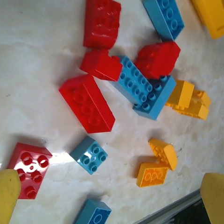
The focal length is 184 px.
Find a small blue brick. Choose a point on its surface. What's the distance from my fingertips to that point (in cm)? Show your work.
Where the fingertips would meet: pixel (111, 180), depth ≈ 9.4 cm
Small blue brick: pixel (89, 154), depth ≈ 21.0 cm
Forward = object depth - fingertip depth = 21.0 - 9.4 = 11.6 cm
Right of the fingertips ≈ -2.3 cm
Down from the fingertips ≈ 1.3 cm
Distance = √(forward² + right² + down²) = √(11.6² + (-2.3)² + 1.3²) = 11.9 cm
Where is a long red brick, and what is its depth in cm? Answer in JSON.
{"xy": [87, 103], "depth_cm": 18.6}
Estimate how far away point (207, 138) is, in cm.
44.3
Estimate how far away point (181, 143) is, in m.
0.370
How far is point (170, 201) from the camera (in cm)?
40.0
